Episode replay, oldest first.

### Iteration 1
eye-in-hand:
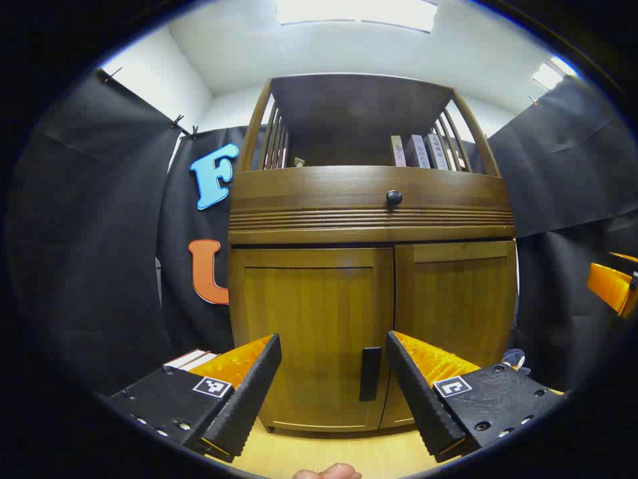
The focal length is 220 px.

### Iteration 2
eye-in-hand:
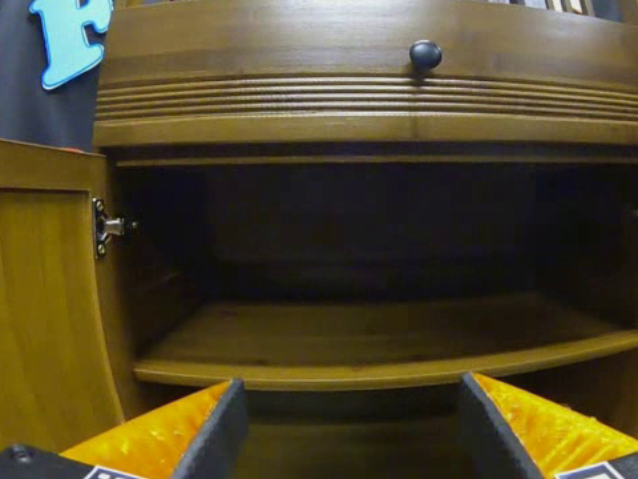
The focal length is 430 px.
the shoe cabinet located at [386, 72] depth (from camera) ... 31.0 cm
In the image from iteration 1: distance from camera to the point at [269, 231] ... 33.2 cm
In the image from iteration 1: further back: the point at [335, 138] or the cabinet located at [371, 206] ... The point at [335, 138]
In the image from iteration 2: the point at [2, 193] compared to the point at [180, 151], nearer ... The point at [2, 193]
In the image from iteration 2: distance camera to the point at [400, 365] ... 36.5 cm
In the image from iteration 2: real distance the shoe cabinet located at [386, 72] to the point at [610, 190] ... 32.6 cm
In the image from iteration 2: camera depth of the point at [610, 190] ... 41.7 cm
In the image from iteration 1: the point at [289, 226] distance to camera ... 33.3 cm
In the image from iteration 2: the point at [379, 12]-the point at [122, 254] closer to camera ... The point at [379, 12]
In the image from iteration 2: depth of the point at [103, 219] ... 32.8 cm
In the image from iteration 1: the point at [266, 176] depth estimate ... 35.4 cm
